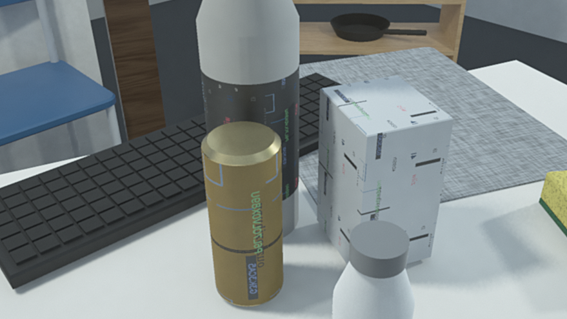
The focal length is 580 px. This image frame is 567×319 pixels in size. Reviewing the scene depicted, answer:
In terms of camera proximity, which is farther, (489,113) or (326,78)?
(326,78)

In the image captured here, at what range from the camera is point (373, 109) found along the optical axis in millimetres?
418

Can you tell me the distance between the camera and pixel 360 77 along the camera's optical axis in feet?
2.535

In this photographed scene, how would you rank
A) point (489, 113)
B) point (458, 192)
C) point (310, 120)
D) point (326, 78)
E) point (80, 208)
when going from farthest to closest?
point (326, 78)
point (489, 113)
point (310, 120)
point (458, 192)
point (80, 208)

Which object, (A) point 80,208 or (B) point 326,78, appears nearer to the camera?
(A) point 80,208

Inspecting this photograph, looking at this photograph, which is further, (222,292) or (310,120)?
(310,120)

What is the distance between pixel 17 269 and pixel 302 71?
462 mm

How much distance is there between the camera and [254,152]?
36.8cm

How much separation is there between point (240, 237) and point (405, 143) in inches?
5.16

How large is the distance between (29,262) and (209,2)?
0.809ft

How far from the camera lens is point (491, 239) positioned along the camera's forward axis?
1.636ft

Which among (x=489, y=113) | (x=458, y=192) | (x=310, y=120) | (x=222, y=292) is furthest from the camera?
(x=489, y=113)

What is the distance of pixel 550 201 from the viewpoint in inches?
20.46

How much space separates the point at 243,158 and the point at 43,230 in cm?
22.1

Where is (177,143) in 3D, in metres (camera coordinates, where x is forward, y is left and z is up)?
(0.603, 0.110, 0.016)

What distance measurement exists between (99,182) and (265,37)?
0.240 meters

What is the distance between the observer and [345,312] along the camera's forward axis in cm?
30.4

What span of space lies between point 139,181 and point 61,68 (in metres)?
1.571

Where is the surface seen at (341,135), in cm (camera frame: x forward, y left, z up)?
(42.7, -4.3, 1.8)

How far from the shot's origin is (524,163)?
59.4 centimetres

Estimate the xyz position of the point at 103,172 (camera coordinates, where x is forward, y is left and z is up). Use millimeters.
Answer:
(559, 173, -13)

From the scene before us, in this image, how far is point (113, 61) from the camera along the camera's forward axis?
1.790m

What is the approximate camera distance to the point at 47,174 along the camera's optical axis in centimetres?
55.7
